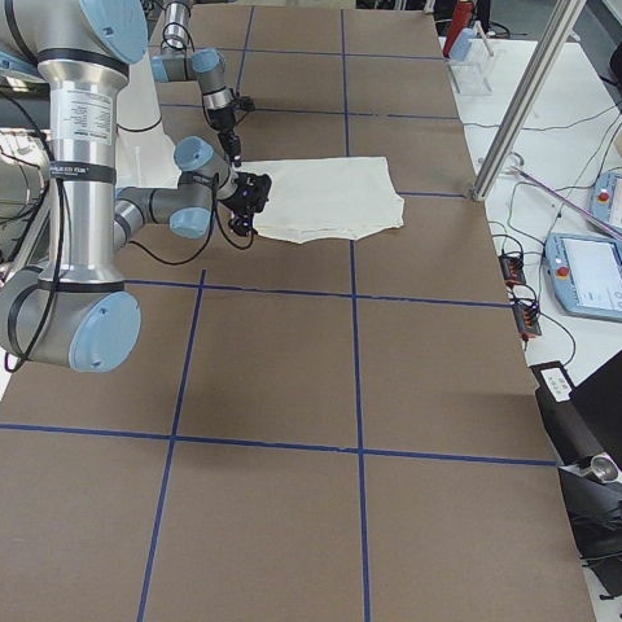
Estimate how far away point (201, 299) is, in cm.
122.5
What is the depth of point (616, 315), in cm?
129.3
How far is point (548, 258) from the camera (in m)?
1.411
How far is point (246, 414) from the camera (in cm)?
104.9
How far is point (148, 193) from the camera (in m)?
0.985
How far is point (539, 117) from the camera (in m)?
1.856
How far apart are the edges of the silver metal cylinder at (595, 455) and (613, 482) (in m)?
0.066
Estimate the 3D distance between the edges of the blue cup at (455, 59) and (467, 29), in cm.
11.2
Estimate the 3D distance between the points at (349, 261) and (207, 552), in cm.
78.5
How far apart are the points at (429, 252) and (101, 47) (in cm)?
98.9
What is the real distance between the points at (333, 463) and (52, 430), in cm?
60.1
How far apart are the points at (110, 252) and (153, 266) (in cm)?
61.0
